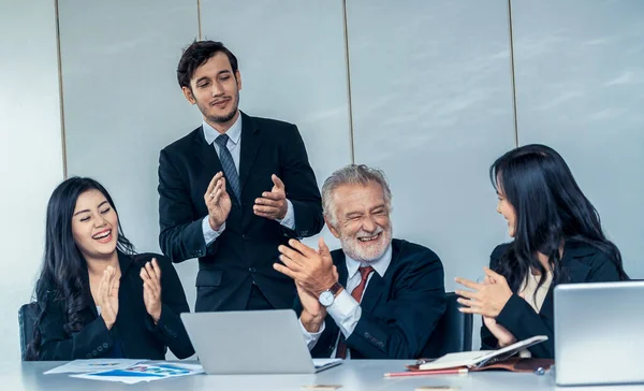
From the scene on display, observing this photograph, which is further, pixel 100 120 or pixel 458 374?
pixel 100 120

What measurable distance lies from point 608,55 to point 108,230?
286 cm

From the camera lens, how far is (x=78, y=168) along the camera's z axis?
18.6ft

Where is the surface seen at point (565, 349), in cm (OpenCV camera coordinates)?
(55, 35, 218)

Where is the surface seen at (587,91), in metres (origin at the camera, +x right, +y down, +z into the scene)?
(1.44, -0.56, 5.20)

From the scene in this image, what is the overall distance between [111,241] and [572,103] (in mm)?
2668

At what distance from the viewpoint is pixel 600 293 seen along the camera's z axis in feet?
7.06

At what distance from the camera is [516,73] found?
5.27m

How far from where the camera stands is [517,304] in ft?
8.95

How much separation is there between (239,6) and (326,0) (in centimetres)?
51

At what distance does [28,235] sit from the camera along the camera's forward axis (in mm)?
5691

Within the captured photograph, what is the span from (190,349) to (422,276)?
0.96m

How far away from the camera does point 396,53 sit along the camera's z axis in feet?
17.7

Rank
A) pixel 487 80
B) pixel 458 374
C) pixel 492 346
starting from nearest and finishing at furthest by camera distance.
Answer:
pixel 458 374 < pixel 492 346 < pixel 487 80

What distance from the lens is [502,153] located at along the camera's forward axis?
5.27 meters

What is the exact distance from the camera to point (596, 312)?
216 centimetres

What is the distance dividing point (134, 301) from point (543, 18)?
280 cm

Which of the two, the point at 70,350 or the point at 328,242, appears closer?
the point at 70,350

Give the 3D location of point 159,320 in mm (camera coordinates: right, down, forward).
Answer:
(-618, 475, 3645)

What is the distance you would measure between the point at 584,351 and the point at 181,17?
3985 millimetres

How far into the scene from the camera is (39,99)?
5.69 m

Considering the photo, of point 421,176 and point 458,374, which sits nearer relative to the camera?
point 458,374

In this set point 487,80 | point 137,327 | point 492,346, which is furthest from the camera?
point 487,80
